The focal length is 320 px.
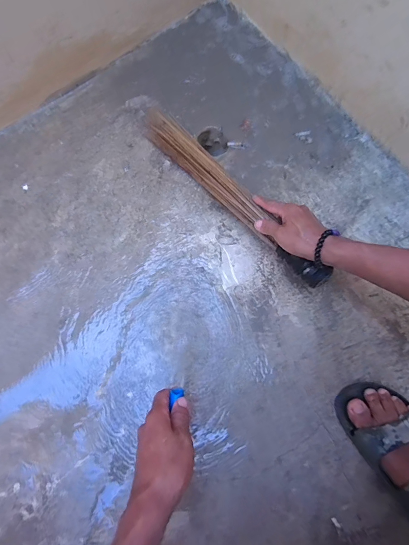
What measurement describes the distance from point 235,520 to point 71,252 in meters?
0.481

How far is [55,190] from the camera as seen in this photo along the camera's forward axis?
58.8cm

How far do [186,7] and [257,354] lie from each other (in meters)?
0.748

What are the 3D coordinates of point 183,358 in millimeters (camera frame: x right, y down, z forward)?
(-36, 137, 528)

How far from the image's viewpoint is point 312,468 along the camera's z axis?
498 millimetres

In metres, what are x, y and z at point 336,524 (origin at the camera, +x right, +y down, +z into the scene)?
(0.177, 0.342, 0.487)

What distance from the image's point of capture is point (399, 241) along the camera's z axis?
589 mm

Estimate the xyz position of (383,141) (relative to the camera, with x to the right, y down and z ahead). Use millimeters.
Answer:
(338, -250, 611)

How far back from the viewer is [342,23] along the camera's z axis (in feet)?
1.722

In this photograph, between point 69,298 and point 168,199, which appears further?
point 168,199

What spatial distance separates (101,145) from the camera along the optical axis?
2.004ft

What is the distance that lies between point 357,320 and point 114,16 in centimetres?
70.7

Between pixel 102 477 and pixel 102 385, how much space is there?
4.83 inches

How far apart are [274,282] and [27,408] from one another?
0.448 metres

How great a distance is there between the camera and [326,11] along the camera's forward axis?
53.3 cm

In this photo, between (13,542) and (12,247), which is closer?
(13,542)

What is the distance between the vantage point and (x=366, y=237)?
1.949 ft

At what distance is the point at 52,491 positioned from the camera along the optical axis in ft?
1.545

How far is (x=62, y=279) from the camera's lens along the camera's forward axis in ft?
1.797

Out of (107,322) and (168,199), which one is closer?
(107,322)

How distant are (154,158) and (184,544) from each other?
621mm
